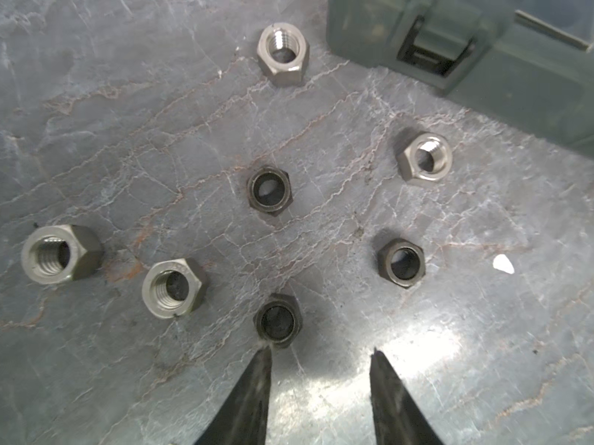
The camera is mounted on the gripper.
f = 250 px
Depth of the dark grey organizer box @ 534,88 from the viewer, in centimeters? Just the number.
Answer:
9.9
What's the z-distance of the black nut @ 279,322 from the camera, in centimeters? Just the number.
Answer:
12.3
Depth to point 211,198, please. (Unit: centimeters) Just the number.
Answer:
13.1
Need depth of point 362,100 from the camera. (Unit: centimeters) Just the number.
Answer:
13.3
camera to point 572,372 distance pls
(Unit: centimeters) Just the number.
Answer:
12.2
